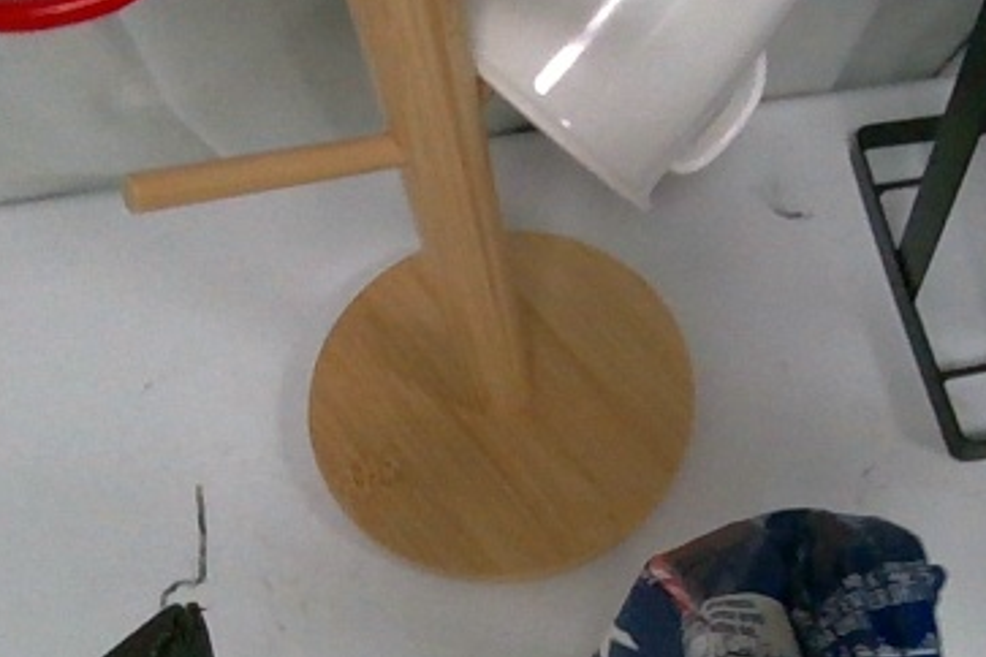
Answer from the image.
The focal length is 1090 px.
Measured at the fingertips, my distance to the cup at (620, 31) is 16.2 cm.
